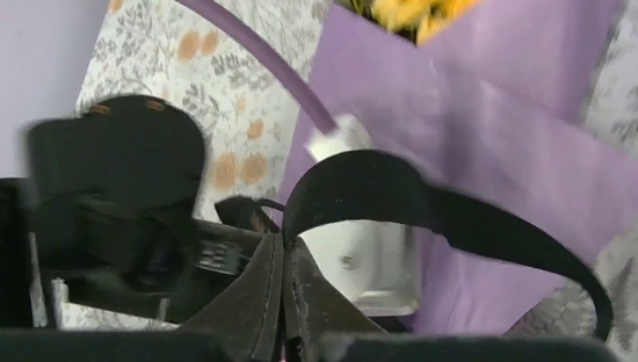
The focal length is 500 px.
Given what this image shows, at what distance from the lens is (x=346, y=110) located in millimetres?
336

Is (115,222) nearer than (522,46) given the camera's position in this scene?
Yes

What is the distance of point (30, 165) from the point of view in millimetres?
165

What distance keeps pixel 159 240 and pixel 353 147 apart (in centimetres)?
8.6

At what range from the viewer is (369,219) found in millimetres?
176

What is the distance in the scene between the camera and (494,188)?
0.955 ft

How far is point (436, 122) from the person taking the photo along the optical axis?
0.297 metres

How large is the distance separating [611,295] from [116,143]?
10.46 inches

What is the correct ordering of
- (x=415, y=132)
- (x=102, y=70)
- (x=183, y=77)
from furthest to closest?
(x=102, y=70) → (x=183, y=77) → (x=415, y=132)

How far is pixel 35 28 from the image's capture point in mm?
708

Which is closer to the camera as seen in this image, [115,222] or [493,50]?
[115,222]

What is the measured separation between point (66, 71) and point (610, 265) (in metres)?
0.757

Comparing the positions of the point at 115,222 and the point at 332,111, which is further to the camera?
the point at 332,111

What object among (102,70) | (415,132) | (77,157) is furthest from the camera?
(102,70)

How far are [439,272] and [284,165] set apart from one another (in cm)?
18.4

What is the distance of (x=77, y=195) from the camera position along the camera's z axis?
169mm

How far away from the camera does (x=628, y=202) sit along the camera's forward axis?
266 mm

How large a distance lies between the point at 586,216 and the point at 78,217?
24.6cm

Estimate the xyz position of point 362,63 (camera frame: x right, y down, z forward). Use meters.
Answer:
(0.027, -0.075, 0.325)

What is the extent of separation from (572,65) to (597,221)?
86mm

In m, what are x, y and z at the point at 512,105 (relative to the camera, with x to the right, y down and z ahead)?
(0.105, -0.041, 0.280)

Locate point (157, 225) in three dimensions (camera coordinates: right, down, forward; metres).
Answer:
(-0.061, 0.017, 0.185)

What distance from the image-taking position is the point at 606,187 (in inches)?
10.55
